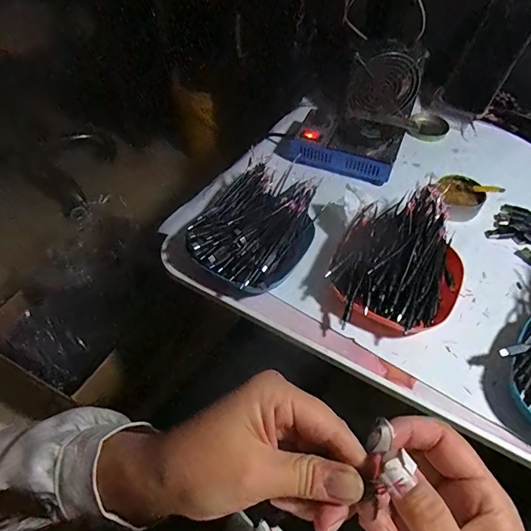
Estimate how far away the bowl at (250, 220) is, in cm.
48.2
